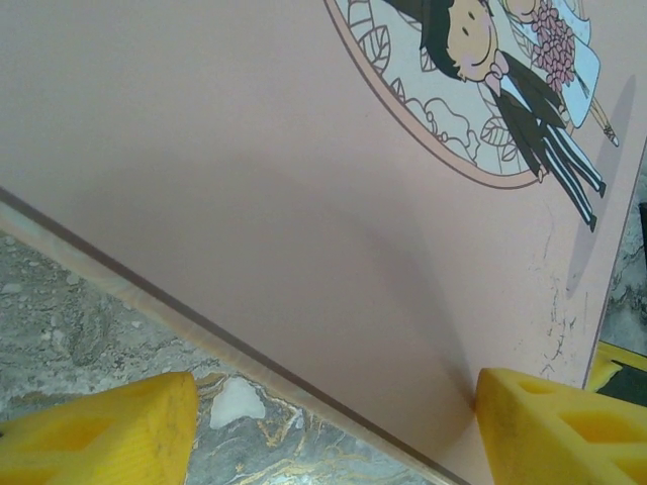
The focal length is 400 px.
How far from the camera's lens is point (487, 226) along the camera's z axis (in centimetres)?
10.3

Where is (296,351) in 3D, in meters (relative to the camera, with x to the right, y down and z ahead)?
(-0.006, 0.021, 0.076)

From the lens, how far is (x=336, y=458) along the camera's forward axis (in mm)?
170

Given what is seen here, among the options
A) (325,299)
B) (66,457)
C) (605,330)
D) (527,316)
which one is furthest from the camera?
(605,330)

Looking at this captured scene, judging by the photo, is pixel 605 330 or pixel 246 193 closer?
pixel 246 193

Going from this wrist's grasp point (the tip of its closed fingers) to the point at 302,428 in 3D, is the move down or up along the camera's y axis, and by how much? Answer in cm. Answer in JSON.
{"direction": "down", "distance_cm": 4.2}

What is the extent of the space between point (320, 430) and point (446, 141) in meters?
0.130

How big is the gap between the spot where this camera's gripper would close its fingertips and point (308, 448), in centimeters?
8.7

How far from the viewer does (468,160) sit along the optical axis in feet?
0.332

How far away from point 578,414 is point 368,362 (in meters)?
0.038

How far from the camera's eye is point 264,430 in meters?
0.154

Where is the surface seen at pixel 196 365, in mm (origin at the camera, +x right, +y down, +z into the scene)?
(-48, 44, 143)

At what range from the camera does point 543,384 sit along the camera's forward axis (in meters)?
0.078

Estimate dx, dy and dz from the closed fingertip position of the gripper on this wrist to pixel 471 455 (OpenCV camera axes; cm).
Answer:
(3.3, 1.6, 0.1)

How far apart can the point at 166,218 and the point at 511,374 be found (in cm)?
7.5

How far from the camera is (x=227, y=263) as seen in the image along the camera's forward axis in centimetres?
7.0

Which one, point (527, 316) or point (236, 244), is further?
point (527, 316)

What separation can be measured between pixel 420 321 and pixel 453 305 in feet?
0.036

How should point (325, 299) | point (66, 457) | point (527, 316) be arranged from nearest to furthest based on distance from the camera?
point (66, 457) → point (325, 299) → point (527, 316)

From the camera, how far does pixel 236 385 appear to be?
0.490 ft

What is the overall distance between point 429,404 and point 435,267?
0.102ft

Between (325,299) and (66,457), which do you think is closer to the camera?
(66,457)

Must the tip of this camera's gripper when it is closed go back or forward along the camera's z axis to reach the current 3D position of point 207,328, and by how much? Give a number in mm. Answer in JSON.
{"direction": "back", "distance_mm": 25}

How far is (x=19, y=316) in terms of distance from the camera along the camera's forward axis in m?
0.117

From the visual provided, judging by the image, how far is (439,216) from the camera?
3.73 inches

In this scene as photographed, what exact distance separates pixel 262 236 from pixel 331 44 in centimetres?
4.4

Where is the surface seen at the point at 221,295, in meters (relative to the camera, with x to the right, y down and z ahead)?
(-0.019, 0.009, 0.069)
